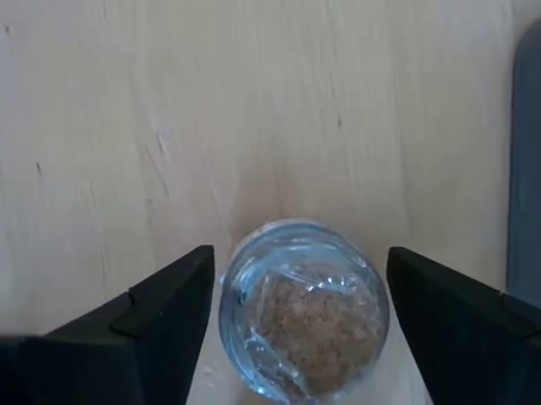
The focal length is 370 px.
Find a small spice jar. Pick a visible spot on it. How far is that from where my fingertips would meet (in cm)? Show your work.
Where the fingertips would meet: pixel (306, 263), depth ≈ 10.9 cm
Small spice jar: pixel (303, 302), depth ≈ 8.7 cm
Forward = object depth − fingertip depth = 8.7 − 10.9 = -2.2 cm
Right of the fingertips ≈ -0.3 cm
Down from the fingertips ≈ 0.6 cm
Distance = √(forward² + right² + down²) = √((-2.2)² + (-0.3)² + 0.6²) = 2.3 cm
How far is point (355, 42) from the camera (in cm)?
12.9
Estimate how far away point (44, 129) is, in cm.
12.3
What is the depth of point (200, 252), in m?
0.100
